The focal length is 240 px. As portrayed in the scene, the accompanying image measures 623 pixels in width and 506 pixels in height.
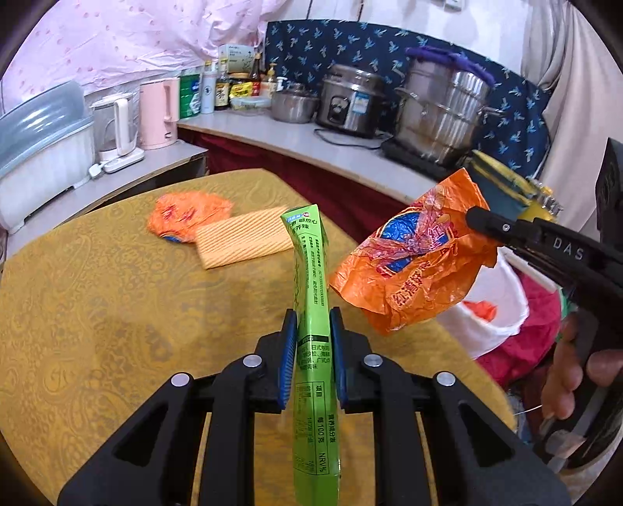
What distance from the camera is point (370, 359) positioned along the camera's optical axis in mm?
77

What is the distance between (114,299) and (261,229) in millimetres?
220

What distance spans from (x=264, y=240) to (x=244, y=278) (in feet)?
0.20

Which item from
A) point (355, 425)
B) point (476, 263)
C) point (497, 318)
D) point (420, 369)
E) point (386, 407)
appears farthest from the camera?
point (497, 318)

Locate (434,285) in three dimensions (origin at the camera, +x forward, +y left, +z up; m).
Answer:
(0.169, -0.095, -0.026)

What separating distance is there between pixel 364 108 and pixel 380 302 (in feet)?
2.53

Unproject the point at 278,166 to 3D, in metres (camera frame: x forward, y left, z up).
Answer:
(0.689, 0.101, 0.260)

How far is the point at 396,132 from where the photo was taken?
2.119ft

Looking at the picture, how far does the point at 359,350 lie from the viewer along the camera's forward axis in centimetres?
8.6

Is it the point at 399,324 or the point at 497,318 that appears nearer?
the point at 399,324

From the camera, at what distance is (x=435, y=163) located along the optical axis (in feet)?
2.00

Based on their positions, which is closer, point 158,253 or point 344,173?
point 158,253

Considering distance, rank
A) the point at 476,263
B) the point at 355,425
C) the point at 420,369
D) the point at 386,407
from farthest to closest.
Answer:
the point at 420,369
the point at 355,425
the point at 476,263
the point at 386,407

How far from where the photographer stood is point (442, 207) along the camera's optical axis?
0.17 meters

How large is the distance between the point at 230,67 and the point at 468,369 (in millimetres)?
1351

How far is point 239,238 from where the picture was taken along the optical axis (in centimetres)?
30.2

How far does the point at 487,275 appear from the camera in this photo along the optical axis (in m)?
0.43

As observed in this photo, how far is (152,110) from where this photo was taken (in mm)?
535

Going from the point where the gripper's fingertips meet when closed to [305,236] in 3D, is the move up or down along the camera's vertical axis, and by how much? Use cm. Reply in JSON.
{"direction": "up", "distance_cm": 4.3}

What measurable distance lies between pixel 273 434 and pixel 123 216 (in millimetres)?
406

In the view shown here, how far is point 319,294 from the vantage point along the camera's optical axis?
0.11 m

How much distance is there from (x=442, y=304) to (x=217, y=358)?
0.21 metres

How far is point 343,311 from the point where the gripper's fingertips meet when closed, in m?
0.15

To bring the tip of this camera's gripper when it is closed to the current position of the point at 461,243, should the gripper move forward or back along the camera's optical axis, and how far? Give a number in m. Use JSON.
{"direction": "forward", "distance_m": 0.030}

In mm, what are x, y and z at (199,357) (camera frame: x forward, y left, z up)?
(199, 110, -102)

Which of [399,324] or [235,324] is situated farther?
[235,324]

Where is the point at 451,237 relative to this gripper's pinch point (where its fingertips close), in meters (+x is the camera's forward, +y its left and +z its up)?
(0.037, -0.110, 0.047)
